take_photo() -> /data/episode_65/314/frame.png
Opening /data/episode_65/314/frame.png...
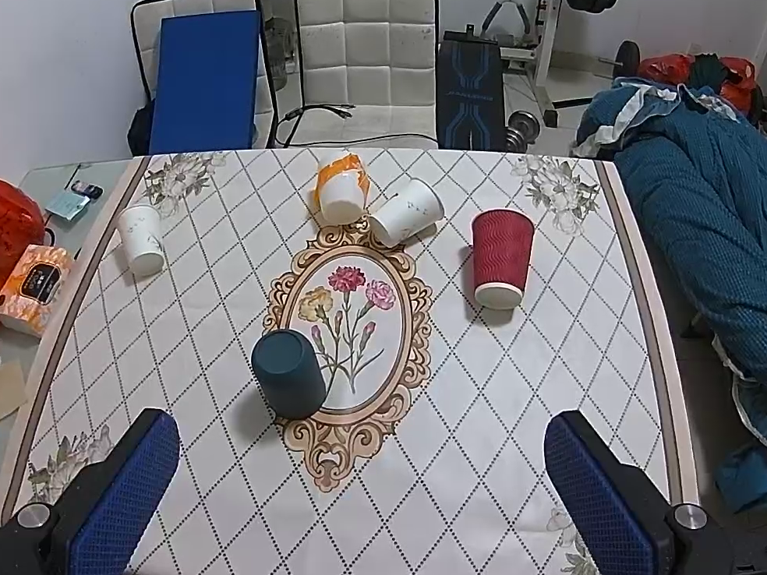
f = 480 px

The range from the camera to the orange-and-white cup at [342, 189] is 26.0 inches.
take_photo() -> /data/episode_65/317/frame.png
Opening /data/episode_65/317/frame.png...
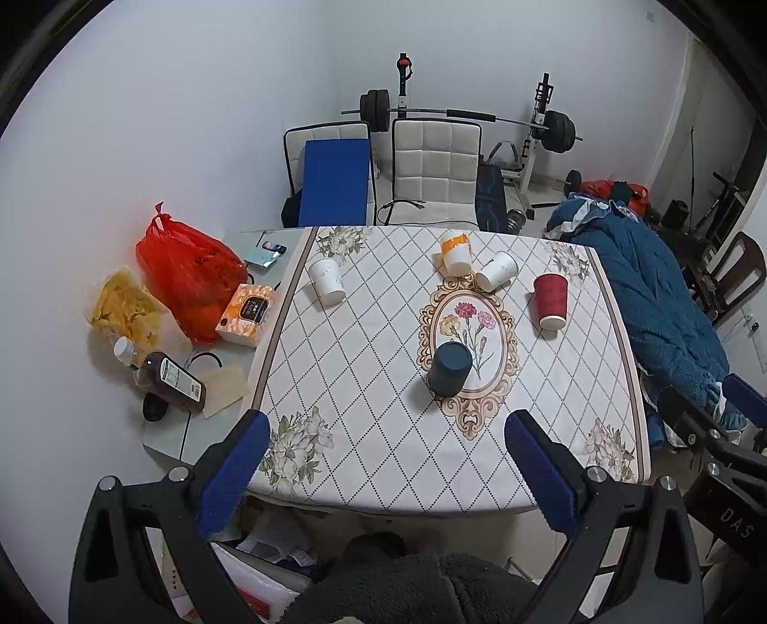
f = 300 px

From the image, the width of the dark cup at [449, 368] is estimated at 2.5 inches.
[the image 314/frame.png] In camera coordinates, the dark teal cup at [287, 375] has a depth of 18.0 inches.
